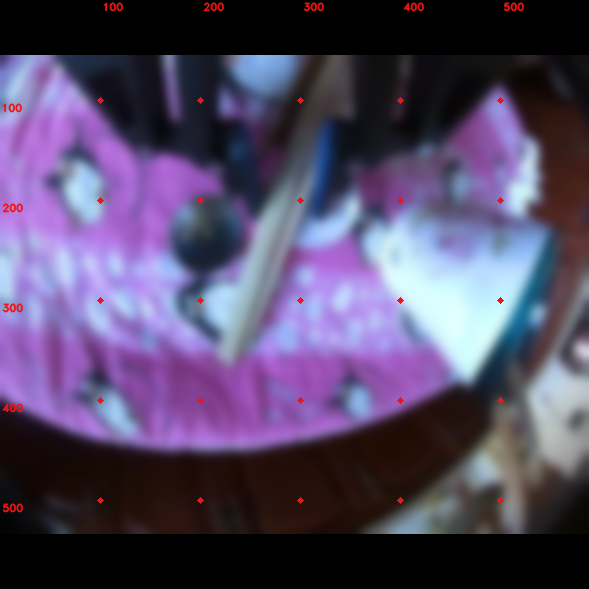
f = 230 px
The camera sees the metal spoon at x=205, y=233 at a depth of 10.9 cm.
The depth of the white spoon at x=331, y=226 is 13.5 cm.
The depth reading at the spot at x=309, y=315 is 16.6 cm.
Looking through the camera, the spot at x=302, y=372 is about 16.9 cm away.
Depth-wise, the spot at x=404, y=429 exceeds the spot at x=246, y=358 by 55.7 cm.
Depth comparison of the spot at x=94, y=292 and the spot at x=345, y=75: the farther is the spot at x=94, y=292.
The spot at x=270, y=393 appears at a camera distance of 15.6 cm.
